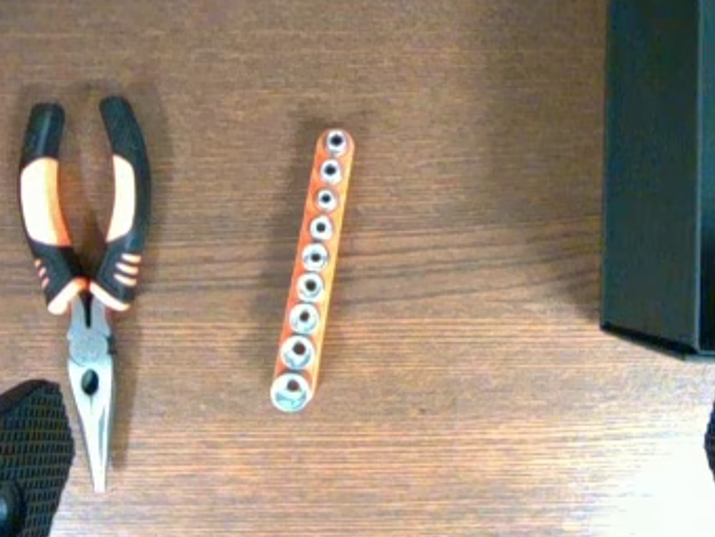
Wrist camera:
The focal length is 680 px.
Question: Suppose a light puff of air blows the orange socket rail at (334, 162) slightly toward the camera's left. Do the orange socket rail at (334, 162) and the pliers at (101, 296) end up further apart or closer together? Return JSON.
Answer: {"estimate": "closer together"}

Question: If the pliers at (101, 296) drifted to the right in the image, would it gain clearance from the orange socket rail at (334, 162)? Return JSON.
Answer: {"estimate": "no"}

